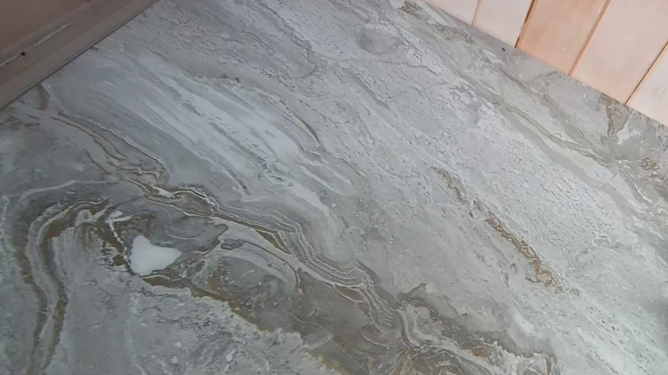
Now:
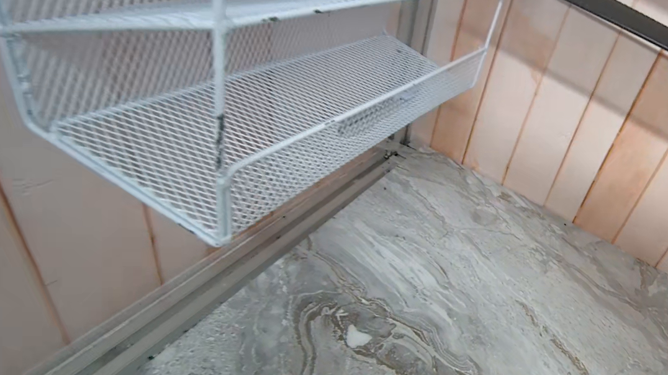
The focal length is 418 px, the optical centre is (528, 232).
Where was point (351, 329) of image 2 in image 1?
[140, 243]
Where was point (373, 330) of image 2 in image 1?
[183, 240]
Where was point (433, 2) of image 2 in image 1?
out of view
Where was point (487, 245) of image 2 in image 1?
[384, 85]
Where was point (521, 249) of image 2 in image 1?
[438, 88]
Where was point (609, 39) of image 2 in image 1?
out of view
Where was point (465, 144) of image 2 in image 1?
out of view
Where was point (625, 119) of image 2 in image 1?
out of view
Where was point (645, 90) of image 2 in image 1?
out of view
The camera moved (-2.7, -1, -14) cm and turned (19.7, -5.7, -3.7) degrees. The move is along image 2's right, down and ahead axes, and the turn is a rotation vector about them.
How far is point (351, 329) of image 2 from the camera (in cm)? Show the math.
In image 1: (140, 243)
Lens distortion: small
Corrected for the turn = (140, 243) rotated by (-19.7, 5.7, 3.7) degrees = (188, 363)
Shift in x = 188 - 351 = -163 px
Pixels from centre = 188 - 528 = -340 px
Depth = (focal length * move right - pixels from centre * move ahead) / shift = (418 * (-2.7) - (-340) * (-14)) / (-163) = (-1128.6 - 4760) / (-163) = -5888.6 / (-163) = 36.1 cm
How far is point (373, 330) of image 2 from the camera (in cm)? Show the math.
In image 1: (183, 240)
Lens distortion: small
Corrected for the turn = (183, 240) rotated by (-19.7, 5.7, 3.7) degrees = (227, 363)
Shift in x = 227 - 373 = -146 px
Pixels from centre = 227 - 528 = -301 px
Depth = (focal length * move right - pixels from centre * move ahead) / shift = (418 * (-2.7) - (-301) * (-14)) / (-146) = (-1128.6 - 4214) / (-146) = -5342.6 / (-146) = 36.6 cm
